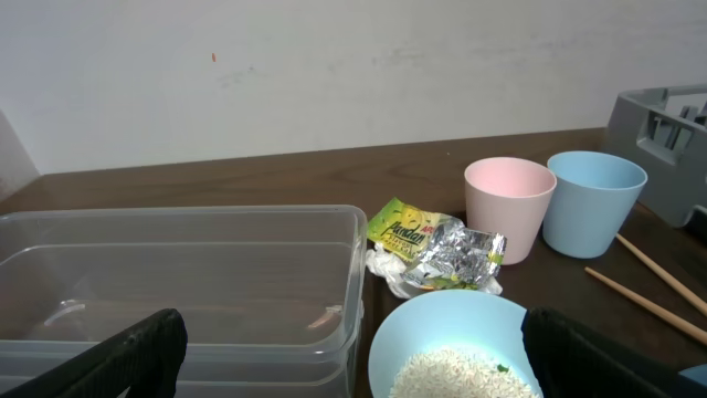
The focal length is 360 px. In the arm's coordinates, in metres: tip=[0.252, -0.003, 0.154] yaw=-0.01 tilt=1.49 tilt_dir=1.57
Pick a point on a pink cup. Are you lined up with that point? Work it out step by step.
Pink cup: pixel (508, 205)
Going straight down, the gripper lands: below the image
Gap right in the image ≈ 0.119 m
Gap up in the image ≈ 0.183 m
Image right, in the arm's axes = (cos(yaw), sin(yaw)) = (cos(-0.01), sin(-0.01)) = (1.000, -0.010)
Image up, in the arm's axes = (-sin(yaw), cos(yaw)) = (0.010, 1.000)
Move = gap right · image right + gap up · image up = 0.119 · (1.000, -0.010) + 0.183 · (0.010, 1.000) = (0.121, 0.182) m
Target = tip + move = (0.252, -0.003) + (0.121, 0.182) = (0.373, 0.179) m
Distance to move = √(0.121² + 0.182²) = 0.219 m
Lined up (within 0.02 m)? 0.219 ≥ 0.02, so no
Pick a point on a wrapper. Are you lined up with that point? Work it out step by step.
Wrapper: pixel (436, 249)
Going straight down, the gripper lands: below the image
Gap right in the image ≈ 0.062 m
Gap up in the image ≈ 0.176 m
Image right, in the arm's axes = (cos(yaw), sin(yaw)) = (cos(-0.01), sin(-0.01)) = (1.000, -0.010)
Image up, in the arm's axes = (-sin(yaw), cos(yaw)) = (0.010, 1.000)
Move = gap right · image right + gap up · image up = 0.062 · (1.000, -0.010) + 0.176 · (0.010, 1.000) = (0.064, 0.175) m
Target = tip + move = (0.252, -0.003) + (0.064, 0.175) = (0.316, 0.172) m
Distance to move = √(0.064² + 0.175²) = 0.186 m
Lined up (within 0.02 m)? 0.186 ≥ 0.02, so no
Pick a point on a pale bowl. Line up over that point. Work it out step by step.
Pale bowl: pixel (453, 296)
Going straight down, the gripper lands: below the image
Gap right in the image ≈ 0.063 m
Gap up in the image ≈ 0.117 m
Image right, in the arm's axes = (cos(yaw), sin(yaw)) = (cos(-0.01), sin(-0.01)) = (1.000, -0.010)
Image up, in the arm's axes = (-sin(yaw), cos(yaw)) = (0.010, 1.000)
Move = gap right · image right + gap up · image up = 0.063 · (1.000, -0.010) + 0.117 · (0.010, 1.000) = (0.064, 0.116) m
Target = tip + move = (0.252, -0.003) + (0.064, 0.116) = (0.316, 0.113) m
Distance to move = √(0.064² + 0.116²) = 0.132 m
Lined up to begin with (within 0.02 m)? 0.132 ≥ 0.02, so no
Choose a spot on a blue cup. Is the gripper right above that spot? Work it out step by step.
Blue cup: pixel (591, 199)
Going straight down, the gripper lands: below the image
Gap right in the image ≈ 0.189 m
Gap up in the image ≈ 0.188 m
Image right, in the arm's axes = (cos(yaw), sin(yaw)) = (cos(-0.01), sin(-0.01)) = (1.000, -0.010)
Image up, in the arm's axes = (-sin(yaw), cos(yaw)) = (0.010, 1.000)
Move = gap right · image right + gap up · image up = 0.189 · (1.000, -0.010) + 0.188 · (0.010, 1.000) = (0.191, 0.186) m
Target = tip + move = (0.252, -0.003) + (0.191, 0.186) = (0.443, 0.183) m
Distance to move = √(0.191² + 0.186²) = 0.267 m
Lined up (within 0.02 m)? 0.267 ≥ 0.02, so no
